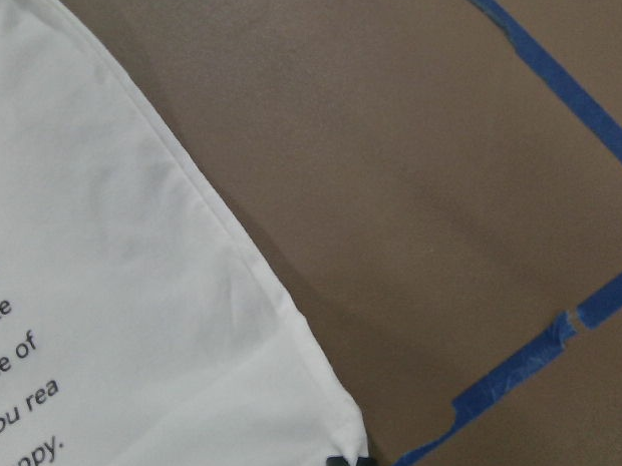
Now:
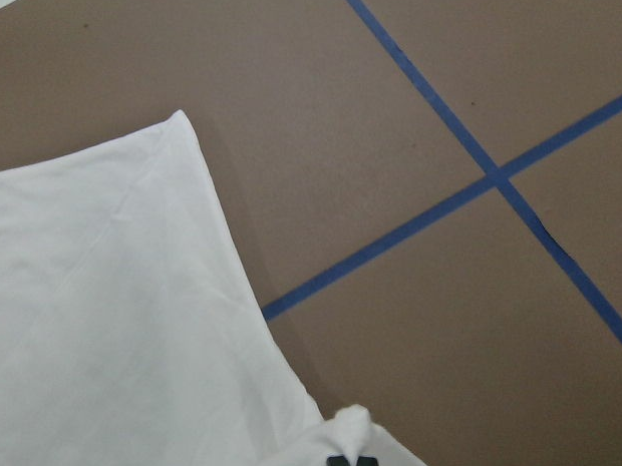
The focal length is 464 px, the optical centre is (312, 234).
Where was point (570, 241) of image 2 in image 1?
out of view
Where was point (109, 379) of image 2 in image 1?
out of view
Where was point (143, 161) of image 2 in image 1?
out of view
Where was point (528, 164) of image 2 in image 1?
out of view
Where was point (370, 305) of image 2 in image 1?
out of view
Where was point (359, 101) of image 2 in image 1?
out of view
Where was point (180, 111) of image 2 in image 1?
out of view
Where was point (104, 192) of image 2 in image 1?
out of view
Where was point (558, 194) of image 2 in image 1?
out of view
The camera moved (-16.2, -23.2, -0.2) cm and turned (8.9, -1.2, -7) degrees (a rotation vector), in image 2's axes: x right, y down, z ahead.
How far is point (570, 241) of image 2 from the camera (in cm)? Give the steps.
Same point in image 1: out of view, so can't triangulate
Depth ≈ 29.8 cm
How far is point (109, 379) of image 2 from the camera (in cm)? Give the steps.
Same point in image 1: out of view, so can't triangulate
Depth ≈ 30.7 cm
